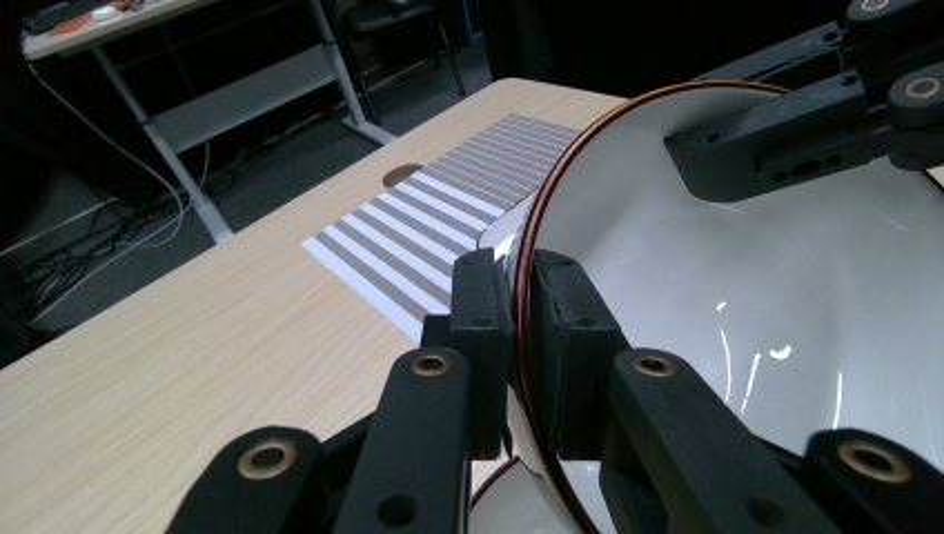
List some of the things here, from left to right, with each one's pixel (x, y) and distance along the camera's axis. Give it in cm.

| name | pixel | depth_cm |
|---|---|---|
| white desk | [199, 119] | 180.3 |
| black chair | [370, 36] | 212.4 |
| gray striped paper | [397, 250] | 44.0 |

